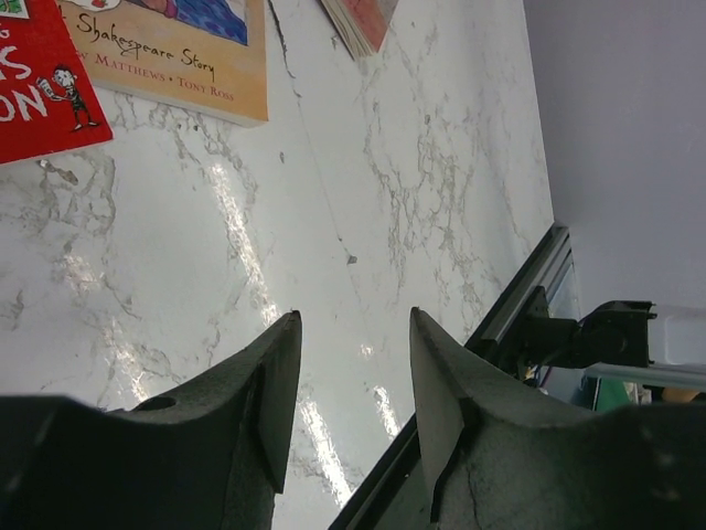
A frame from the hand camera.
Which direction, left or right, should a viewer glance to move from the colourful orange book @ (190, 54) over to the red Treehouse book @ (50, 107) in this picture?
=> left
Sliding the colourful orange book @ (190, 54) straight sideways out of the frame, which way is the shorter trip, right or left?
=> left
